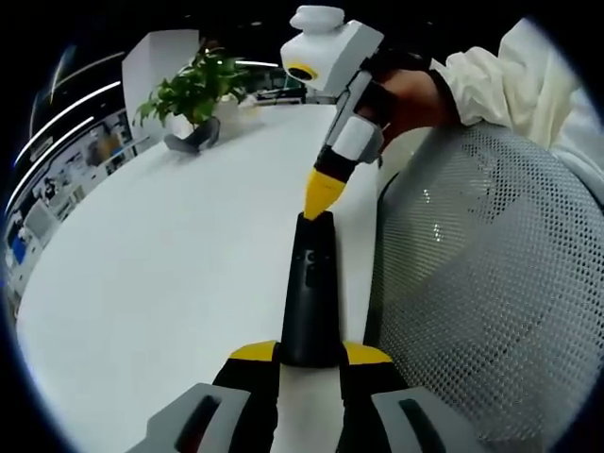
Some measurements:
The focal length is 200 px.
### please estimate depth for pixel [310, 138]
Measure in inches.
Pixel [310, 138] sits about 18.7 inches away.

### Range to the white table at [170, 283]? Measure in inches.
Roughly 6.6 inches.

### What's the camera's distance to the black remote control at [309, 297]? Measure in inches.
That's 5.5 inches.

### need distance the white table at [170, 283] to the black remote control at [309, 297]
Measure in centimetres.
Roughly 14.8 centimetres.

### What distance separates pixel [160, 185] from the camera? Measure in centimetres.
I'd estimate 33.6 centimetres.

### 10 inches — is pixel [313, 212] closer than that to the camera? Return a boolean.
True

